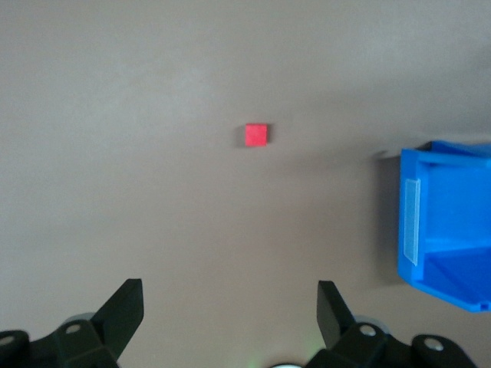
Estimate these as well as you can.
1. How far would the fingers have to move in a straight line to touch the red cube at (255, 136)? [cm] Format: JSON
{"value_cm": 36.6}
